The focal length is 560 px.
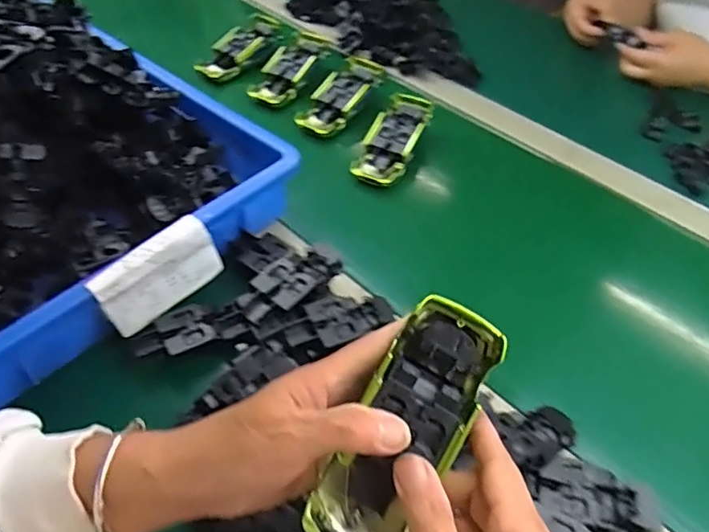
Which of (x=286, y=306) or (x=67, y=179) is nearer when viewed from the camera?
(x=286, y=306)

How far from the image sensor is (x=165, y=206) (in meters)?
0.555

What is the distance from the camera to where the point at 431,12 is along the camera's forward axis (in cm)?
86.7

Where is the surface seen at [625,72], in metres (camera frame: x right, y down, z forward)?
(0.383, -0.274, 0.777)

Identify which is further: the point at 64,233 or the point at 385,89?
the point at 385,89

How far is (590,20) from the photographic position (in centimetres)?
83.6

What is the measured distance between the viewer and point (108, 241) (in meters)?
0.525

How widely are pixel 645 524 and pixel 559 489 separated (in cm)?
5.7

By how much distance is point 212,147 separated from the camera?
0.567 m

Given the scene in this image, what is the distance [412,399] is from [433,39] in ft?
2.206

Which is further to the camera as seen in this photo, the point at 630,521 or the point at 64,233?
the point at 64,233

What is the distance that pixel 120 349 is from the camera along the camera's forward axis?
1.585ft

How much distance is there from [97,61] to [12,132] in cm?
10.4

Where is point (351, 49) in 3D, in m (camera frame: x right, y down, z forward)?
(-0.005, -0.317, 0.809)

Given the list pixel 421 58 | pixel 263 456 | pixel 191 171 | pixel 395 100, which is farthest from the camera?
pixel 421 58

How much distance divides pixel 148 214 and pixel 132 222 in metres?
0.016

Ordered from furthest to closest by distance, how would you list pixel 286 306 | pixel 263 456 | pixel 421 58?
pixel 421 58, pixel 286 306, pixel 263 456

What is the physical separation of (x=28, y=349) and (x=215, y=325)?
0.135m

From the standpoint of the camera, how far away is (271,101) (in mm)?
744

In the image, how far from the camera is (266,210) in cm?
54.7

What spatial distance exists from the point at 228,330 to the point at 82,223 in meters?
0.184

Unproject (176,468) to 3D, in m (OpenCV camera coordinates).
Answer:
(-0.089, 0.100, 0.285)

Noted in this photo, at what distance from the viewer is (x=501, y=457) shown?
0.925 ft
